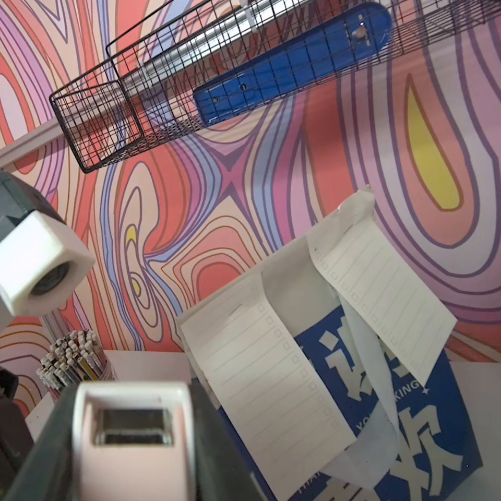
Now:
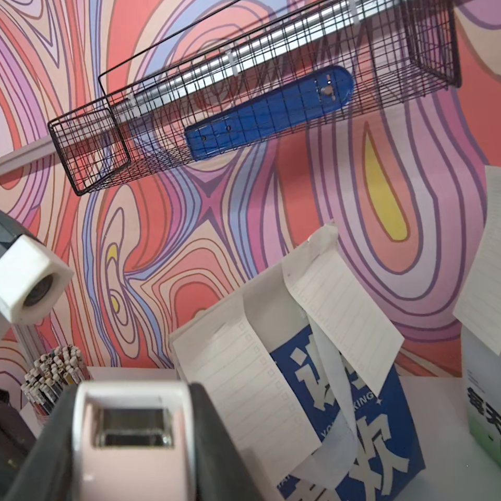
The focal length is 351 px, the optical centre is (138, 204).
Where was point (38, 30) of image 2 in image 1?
[45, 4]
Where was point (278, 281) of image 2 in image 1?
[304, 256]
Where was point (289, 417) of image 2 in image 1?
[317, 409]
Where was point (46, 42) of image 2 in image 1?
[53, 16]
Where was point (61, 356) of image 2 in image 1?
[76, 340]
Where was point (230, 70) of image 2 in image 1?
[246, 24]
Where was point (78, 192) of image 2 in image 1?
[86, 168]
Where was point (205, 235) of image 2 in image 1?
[227, 212]
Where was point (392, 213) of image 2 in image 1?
[441, 178]
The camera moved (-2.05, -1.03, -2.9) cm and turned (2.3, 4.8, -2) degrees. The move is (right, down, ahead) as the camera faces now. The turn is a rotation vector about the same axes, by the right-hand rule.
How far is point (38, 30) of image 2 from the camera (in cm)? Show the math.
Same point in image 1: (45, 4)
Lens distortion: small, but non-square pixels can throw off triangulation
Estimated depth ≈ 60.5 cm
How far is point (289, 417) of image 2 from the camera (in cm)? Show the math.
Same point in image 1: (317, 409)
Lens distortion: small, but non-square pixels can throw off triangulation
Estimated depth ≈ 29.4 cm
